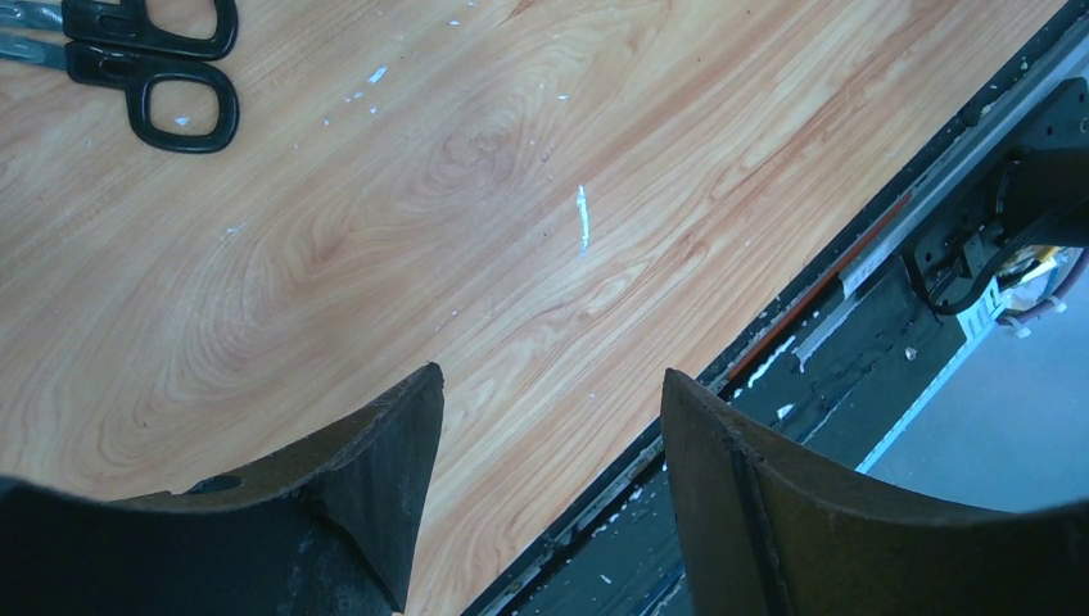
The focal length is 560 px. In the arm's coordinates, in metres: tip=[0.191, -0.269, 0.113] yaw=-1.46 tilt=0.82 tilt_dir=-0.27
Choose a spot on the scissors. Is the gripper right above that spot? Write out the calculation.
Scissors: at (122, 54)
Spot straight below the gripper: (459, 319)
Offset right in the image ≈ -0.113 m
Offset up in the image ≈ 0.094 m
Image right, in the arm's axes = (cos(yaw), sin(yaw)) = (cos(-1.46), sin(-1.46)) = (0.111, -0.994)
Image up, in the arm's axes = (-sin(yaw), cos(yaw)) = (0.994, 0.111)
Move = offset right × image right + offset up × image up = -0.113 × (0.111, -0.994) + 0.094 × (0.994, 0.111) = (0.081, 0.123) m
New position = tip + move = (0.191, -0.269) + (0.081, 0.123) = (0.272, -0.146) m
Length of the move = √(0.081² + 0.123²) = 0.147 m
Lined up (within 0.02 m)? 0.147 ≥ 0.02, so no
